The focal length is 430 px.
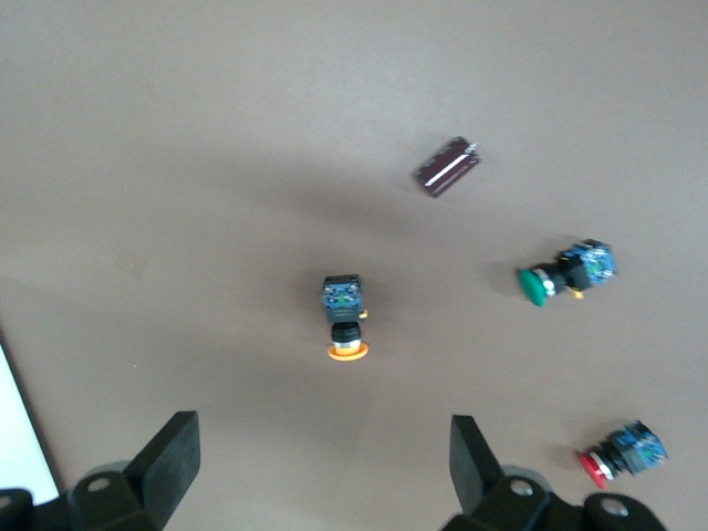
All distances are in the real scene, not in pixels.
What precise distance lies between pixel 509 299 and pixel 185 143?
0.345 metres

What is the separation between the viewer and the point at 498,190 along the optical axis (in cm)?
39.7

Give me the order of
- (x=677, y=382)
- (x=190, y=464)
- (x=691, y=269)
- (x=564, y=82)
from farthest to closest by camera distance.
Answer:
(x=677, y=382)
(x=691, y=269)
(x=564, y=82)
(x=190, y=464)

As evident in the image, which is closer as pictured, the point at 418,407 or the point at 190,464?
the point at 190,464

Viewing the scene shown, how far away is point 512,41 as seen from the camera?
0.362m

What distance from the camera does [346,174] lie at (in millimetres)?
397

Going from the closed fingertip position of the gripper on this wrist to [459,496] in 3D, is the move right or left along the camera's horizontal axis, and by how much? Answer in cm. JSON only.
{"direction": "right", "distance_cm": 4.4}

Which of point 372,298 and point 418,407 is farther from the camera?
point 418,407

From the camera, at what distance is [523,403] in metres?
0.460

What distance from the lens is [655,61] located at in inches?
14.29

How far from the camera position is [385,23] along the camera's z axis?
1.184ft

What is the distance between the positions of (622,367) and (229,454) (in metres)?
0.441

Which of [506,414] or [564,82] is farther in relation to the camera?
[506,414]

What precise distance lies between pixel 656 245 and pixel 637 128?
0.113m

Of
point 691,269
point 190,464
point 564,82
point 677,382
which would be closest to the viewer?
point 190,464

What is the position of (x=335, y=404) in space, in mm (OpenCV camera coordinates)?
(-23, 150, 467)

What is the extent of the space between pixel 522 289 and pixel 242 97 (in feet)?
1.052

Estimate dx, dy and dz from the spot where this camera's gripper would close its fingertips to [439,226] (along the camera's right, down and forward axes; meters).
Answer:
(0.090, -0.099, 0.245)

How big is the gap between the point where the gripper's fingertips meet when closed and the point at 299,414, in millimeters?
328

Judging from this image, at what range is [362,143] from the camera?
0.389m

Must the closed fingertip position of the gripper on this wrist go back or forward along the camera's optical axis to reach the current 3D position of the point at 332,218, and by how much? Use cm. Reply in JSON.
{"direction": "forward", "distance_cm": 24.6}

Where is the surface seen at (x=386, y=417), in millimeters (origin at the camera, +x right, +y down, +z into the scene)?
(33, 165, 470)

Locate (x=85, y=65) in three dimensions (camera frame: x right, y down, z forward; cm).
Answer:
(-24.1, -17.9, 37.7)

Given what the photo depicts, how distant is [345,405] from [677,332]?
0.351 meters

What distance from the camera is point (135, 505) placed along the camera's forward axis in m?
0.104

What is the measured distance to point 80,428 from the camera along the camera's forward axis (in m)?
0.484

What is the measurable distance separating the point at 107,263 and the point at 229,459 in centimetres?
25.6
